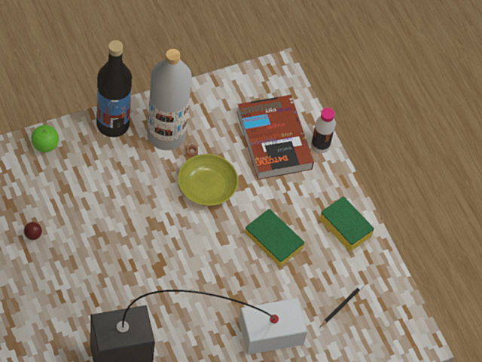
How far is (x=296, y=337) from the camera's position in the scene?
3546 mm

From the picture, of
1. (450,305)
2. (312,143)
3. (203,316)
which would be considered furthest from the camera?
(450,305)

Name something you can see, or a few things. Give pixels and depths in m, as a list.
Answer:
- pencil (342, 305): 3.638 m
- bottle (323, 131): 3.769 m

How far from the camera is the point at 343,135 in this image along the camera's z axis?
501.9cm

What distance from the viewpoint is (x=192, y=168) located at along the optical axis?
3.783 m

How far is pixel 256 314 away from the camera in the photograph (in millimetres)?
3544

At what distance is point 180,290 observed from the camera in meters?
3.254

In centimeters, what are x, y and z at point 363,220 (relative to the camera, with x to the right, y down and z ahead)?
(27.1, 8.7, 372.0)

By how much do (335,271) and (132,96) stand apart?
0.635 metres

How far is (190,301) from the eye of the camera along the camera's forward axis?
3.621 meters

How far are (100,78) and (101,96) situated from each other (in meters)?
0.055

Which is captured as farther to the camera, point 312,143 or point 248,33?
point 248,33

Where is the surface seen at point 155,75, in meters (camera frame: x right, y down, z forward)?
(-0.184, -0.228, 3.620)

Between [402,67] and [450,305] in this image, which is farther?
[402,67]

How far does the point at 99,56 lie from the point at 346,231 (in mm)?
1616

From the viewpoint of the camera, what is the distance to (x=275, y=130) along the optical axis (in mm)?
3830

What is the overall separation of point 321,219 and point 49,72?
1.566m

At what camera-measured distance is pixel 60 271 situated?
363.2 cm
